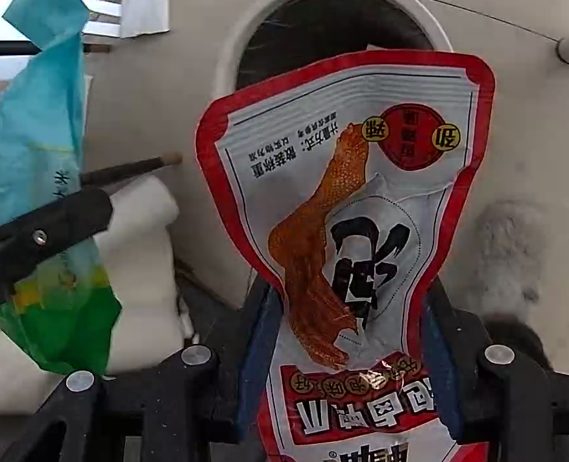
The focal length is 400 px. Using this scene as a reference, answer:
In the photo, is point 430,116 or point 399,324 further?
point 399,324

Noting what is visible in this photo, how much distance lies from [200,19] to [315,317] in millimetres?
734

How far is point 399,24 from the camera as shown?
0.344 meters

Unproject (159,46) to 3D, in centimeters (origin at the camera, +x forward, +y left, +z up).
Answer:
(74.8, 27.6, 37.4)

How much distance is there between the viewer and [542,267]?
1.814 ft

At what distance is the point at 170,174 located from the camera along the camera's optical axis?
825 mm

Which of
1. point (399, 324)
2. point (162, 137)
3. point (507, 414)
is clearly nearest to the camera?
point (507, 414)

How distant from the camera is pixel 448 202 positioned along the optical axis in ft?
0.335

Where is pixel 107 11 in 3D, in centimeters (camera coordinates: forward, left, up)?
(72.0, 40.9, 45.7)

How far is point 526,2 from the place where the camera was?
17.16 inches

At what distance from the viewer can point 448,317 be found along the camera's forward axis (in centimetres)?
9.4

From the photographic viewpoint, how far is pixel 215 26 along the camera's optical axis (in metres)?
0.676

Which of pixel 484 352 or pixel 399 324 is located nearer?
pixel 484 352

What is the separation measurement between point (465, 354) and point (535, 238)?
0.582 metres

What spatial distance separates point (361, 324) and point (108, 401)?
0.073m

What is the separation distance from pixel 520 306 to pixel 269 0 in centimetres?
59.0

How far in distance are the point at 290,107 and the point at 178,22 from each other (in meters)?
0.762

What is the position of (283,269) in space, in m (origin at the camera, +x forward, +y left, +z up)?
(0.110, 0.000, -0.011)

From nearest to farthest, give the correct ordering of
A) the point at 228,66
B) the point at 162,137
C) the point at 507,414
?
1. the point at 507,414
2. the point at 228,66
3. the point at 162,137

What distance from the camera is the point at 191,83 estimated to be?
2.421ft

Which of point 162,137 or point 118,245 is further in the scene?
point 162,137

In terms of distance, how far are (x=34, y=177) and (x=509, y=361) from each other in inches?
7.05

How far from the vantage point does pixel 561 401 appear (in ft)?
0.211
